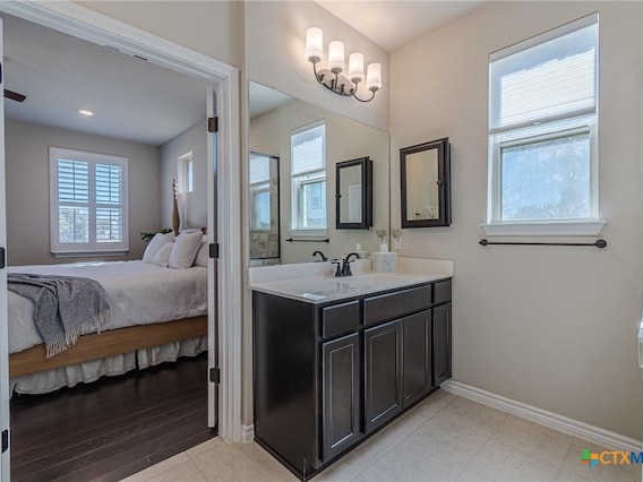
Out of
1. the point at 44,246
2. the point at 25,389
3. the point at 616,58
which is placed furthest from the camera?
the point at 44,246

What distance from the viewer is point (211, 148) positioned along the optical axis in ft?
6.57

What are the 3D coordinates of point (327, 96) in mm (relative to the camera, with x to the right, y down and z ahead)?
(45, -1089, 2455)

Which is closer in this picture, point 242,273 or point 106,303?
point 242,273

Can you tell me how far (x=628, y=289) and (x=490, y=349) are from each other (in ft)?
2.92

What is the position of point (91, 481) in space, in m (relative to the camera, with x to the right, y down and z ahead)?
(-1.15, 1.20, 1.59)

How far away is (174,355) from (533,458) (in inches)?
113

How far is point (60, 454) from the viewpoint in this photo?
1767 millimetres

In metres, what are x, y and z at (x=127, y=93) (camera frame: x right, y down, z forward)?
(-2.20, -1.67, 3.63)

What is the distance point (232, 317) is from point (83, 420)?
50.3 inches

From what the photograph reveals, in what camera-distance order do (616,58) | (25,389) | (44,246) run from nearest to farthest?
(616,58) < (25,389) < (44,246)

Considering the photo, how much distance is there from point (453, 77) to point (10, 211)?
581cm

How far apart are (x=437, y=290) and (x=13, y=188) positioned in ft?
18.8

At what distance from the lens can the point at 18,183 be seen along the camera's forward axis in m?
4.53

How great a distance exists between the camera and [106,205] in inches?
208

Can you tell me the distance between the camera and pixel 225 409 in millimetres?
1956

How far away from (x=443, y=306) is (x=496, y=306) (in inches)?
14.1

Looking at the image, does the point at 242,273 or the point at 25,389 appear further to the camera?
the point at 25,389

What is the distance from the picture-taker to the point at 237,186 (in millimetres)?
1939

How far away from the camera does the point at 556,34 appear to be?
6.93ft

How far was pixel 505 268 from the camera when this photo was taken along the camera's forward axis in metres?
2.33

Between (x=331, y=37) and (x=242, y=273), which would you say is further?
(x=331, y=37)

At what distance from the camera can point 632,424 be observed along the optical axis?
1857 mm
